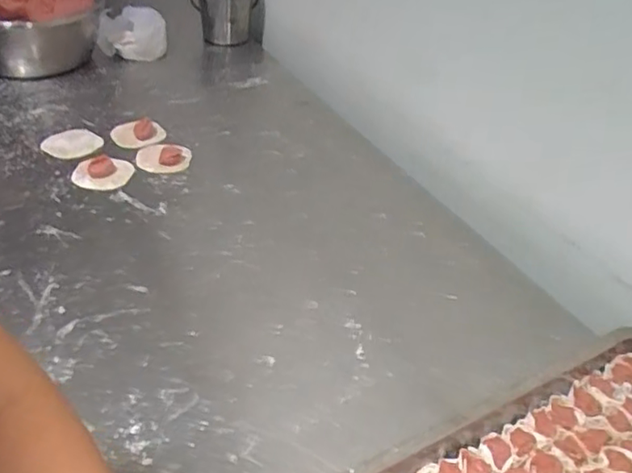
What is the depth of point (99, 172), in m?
0.84
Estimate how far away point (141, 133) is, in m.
0.94
